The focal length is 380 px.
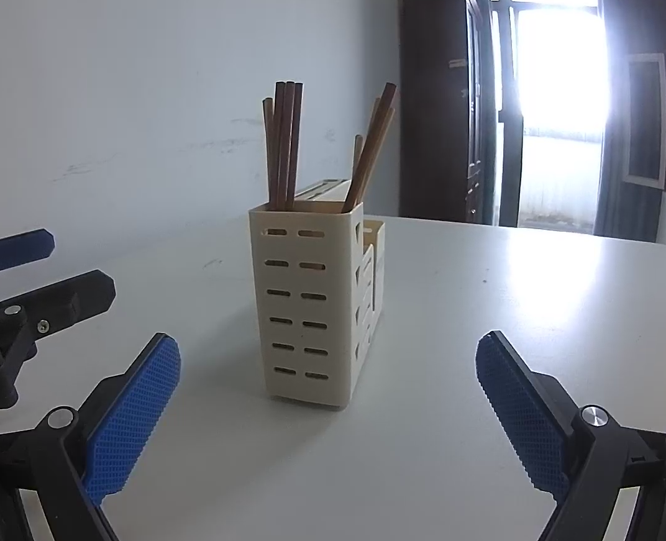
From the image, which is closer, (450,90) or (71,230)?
(71,230)

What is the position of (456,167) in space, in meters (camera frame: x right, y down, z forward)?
(0.732, -0.601, 2.120)

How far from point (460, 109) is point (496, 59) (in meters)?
1.13

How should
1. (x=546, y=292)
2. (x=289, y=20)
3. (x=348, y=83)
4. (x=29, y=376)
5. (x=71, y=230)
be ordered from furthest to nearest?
(x=348, y=83) → (x=289, y=20) → (x=71, y=230) → (x=546, y=292) → (x=29, y=376)

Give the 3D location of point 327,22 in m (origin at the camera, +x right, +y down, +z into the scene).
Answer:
(-0.026, -1.010, 1.327)

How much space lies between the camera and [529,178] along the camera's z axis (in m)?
2.88

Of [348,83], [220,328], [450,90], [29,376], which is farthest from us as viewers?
[450,90]

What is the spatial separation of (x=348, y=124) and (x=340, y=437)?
5.137 ft

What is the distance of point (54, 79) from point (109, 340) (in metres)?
0.55

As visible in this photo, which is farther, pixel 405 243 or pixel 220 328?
pixel 405 243

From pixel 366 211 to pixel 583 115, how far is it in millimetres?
2127

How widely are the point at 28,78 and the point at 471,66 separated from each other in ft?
7.20

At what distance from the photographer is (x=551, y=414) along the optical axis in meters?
0.07

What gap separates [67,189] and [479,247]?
848mm

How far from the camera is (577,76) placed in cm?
231.8

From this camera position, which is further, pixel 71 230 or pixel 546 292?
pixel 71 230

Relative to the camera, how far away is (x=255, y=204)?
1.17 meters

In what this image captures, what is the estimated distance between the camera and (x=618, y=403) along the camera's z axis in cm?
26.7

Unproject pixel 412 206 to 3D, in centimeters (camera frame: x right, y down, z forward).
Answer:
(50.0, -39.7, 233.5)

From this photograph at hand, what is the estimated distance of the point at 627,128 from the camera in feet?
6.92

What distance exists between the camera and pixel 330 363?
0.28 meters

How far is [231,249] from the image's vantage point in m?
0.76

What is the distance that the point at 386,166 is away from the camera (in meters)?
2.09
